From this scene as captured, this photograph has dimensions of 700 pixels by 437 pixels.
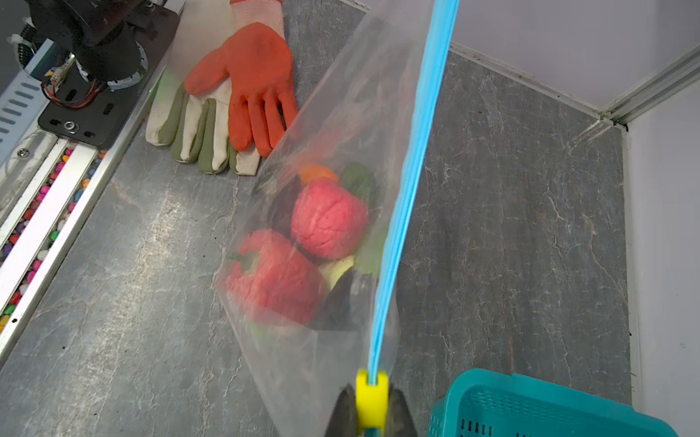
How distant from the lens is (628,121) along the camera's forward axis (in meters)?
0.61

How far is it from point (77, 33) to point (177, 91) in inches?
4.30

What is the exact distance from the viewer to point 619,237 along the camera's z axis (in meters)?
0.51

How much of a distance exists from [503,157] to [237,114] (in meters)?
0.39

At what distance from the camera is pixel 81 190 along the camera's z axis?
1.253 feet

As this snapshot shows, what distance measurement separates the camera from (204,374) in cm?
34.6

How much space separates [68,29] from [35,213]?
0.18 meters

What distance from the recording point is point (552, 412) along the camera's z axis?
32.9 centimetres

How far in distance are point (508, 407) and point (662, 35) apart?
576 millimetres

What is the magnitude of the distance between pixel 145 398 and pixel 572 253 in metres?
0.56

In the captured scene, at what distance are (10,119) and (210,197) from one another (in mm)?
219

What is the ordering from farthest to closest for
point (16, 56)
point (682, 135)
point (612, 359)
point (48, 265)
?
1. point (682, 135)
2. point (612, 359)
3. point (16, 56)
4. point (48, 265)

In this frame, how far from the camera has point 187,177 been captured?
402mm

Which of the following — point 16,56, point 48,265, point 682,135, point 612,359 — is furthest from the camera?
point 682,135

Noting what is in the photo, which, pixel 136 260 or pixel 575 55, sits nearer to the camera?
pixel 136 260

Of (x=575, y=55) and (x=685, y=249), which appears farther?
(x=575, y=55)

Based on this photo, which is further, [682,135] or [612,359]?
[682,135]

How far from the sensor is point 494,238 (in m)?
0.46

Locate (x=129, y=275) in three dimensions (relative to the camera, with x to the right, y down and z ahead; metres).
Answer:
(-0.228, 0.056, 0.360)

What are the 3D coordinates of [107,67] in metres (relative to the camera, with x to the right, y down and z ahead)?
(-0.266, -0.156, 0.383)

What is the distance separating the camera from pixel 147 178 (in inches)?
15.46

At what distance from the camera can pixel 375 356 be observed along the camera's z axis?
0.08 m

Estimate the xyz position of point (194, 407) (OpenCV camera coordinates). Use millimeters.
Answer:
(-152, 174, 336)
